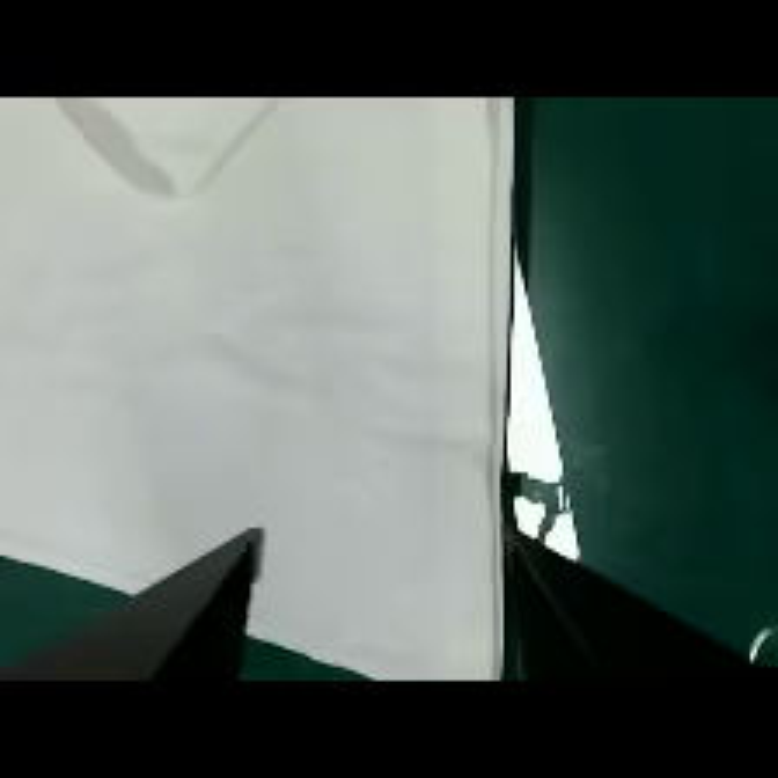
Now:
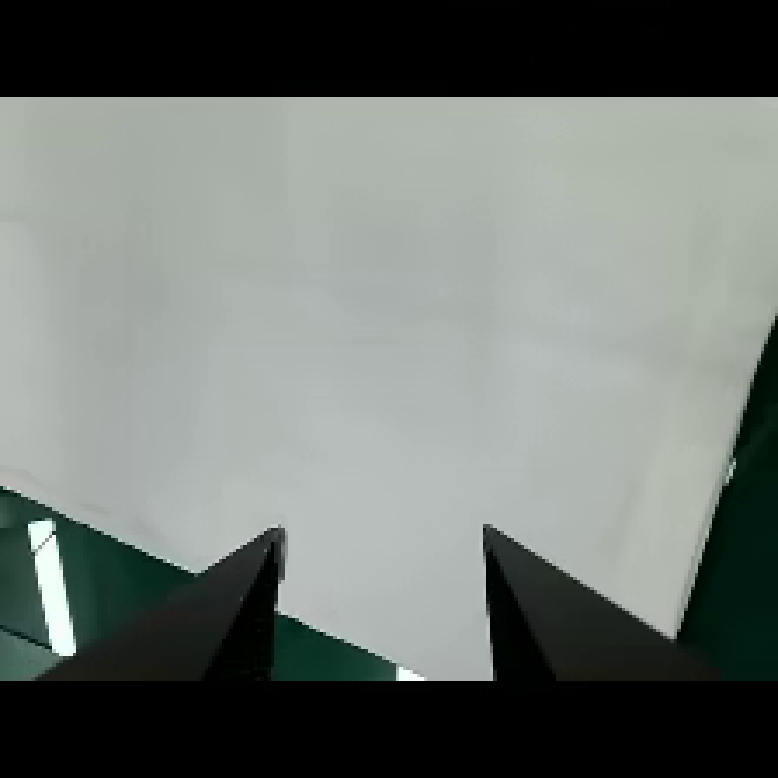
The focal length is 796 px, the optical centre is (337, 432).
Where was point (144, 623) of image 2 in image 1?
on the gripper
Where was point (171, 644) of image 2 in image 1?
on the gripper
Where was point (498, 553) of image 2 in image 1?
on the gripper
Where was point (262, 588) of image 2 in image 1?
on the gripper
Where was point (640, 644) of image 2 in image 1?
on the gripper
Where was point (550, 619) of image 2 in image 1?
on the gripper
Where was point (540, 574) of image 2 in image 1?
on the gripper
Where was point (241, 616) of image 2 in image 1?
on the gripper
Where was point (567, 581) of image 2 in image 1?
on the gripper
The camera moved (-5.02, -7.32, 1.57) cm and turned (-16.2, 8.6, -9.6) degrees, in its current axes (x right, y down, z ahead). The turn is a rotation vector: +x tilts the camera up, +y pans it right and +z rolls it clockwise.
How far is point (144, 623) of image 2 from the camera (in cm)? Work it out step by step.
In image 1: it moves with the camera, so can't triangulate
Estimated depth ≈ 12.1 cm
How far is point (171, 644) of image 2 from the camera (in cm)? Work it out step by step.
In image 1: it moves with the camera, so can't triangulate
Estimated depth ≈ 11.4 cm
